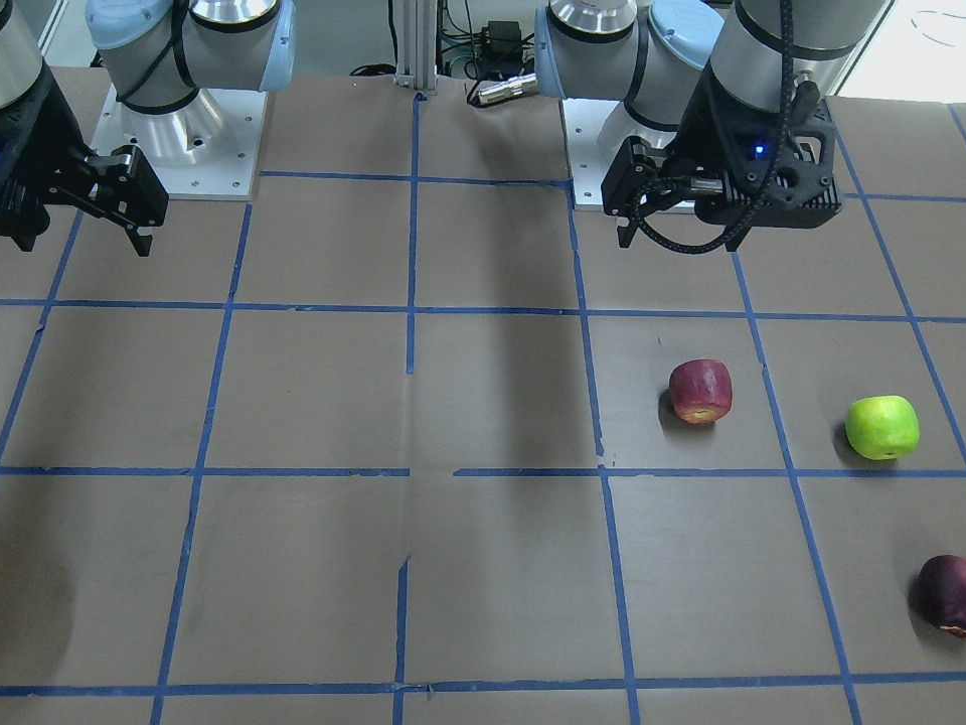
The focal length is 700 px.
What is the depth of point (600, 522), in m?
0.831
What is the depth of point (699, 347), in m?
0.961
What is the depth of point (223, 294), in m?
0.971
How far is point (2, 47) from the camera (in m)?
0.390
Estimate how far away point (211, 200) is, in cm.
104.8
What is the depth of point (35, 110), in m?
0.426
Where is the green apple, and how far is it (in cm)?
(877, 427), 84.0 cm
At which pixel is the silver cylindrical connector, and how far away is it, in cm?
(517, 86), 117.2 cm
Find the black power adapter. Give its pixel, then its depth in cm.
(500, 56), 222.4 cm
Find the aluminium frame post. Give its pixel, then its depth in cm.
(415, 60), 114.9 cm
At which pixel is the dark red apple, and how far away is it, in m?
(960, 595), 0.746 m
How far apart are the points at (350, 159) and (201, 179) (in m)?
0.226
